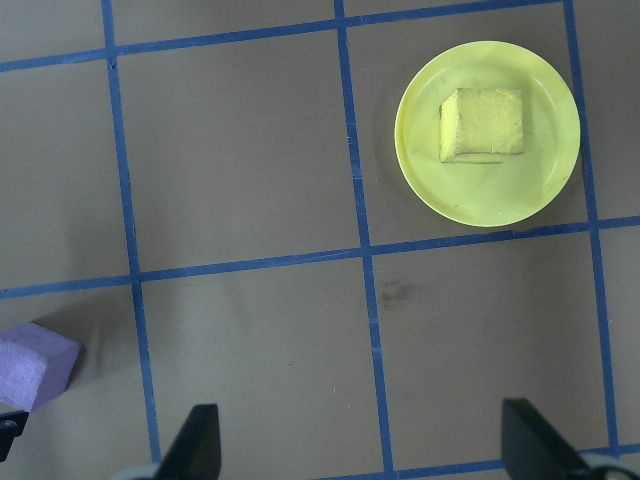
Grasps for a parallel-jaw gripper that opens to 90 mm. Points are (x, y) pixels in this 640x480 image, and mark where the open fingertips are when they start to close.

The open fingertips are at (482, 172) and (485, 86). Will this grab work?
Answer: Yes

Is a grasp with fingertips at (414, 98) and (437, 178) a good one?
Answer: No

